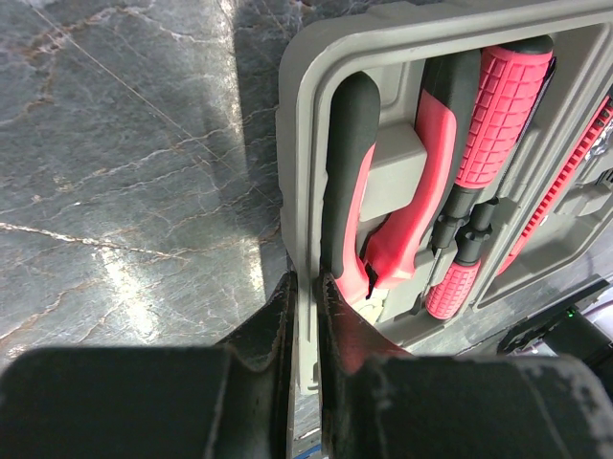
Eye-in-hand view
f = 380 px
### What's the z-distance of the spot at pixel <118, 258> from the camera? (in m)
0.123 m.

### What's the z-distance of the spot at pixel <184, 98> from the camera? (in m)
0.098 m.

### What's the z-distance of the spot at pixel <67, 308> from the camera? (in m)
0.127 m.

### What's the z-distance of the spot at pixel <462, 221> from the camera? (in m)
0.166 m.

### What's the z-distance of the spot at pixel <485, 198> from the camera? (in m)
0.172 m.

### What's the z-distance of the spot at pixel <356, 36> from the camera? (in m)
0.085 m.

